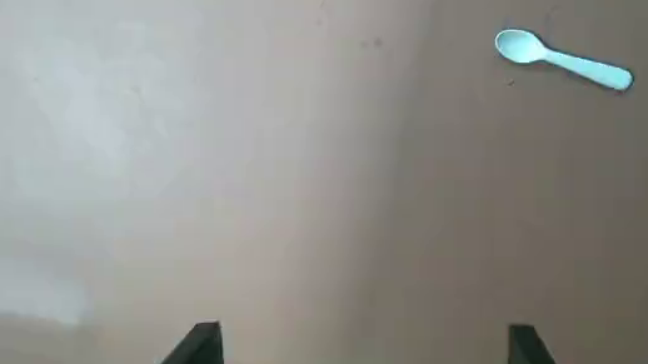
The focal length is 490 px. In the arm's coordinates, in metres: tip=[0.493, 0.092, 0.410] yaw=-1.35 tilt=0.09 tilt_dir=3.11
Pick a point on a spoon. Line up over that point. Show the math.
Spoon: at (563, 61)
Where the gripper would land: (397, 134)
Gap right in the image ≈ 0.180 m
Gap up in the image ≈ 0.081 m
Image right, in the arm's axes = (cos(yaw), sin(yaw)) = (cos(-1.35), sin(-1.35)) = (0.219, -0.976)
Image up, in the arm's axes = (-sin(yaw), cos(yaw)) = (0.976, 0.219)
Move = gap right × image right + gap up × image up = 0.180 × (0.219, -0.976) + 0.081 × (0.976, 0.219) = (0.118, -0.158) m
Goal = tip + move = (0.493, 0.092) + (0.118, -0.158) = (0.611, -0.066) m
Distance to move = √(0.118² + (-0.158)²) = 0.197 m
Already lined up (within 0.02 m)? 0.197 ≥ 0.02, so no
